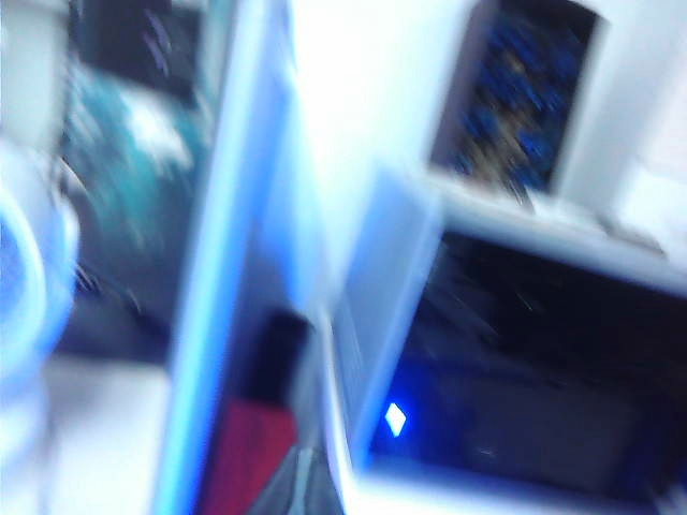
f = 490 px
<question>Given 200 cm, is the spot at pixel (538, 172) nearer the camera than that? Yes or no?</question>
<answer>yes</answer>
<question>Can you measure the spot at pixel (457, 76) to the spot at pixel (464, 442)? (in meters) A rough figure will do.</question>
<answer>Roughly 0.62 m in a straight line.</answer>
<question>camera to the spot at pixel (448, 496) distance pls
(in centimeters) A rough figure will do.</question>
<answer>Looks like 51 cm.</answer>
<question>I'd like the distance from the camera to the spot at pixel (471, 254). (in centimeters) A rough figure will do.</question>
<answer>43 cm.</answer>
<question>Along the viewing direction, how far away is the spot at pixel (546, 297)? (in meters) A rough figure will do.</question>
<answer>Close to 0.46 m.</answer>
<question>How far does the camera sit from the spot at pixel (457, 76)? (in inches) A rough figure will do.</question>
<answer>I'd estimate 34 in.</answer>
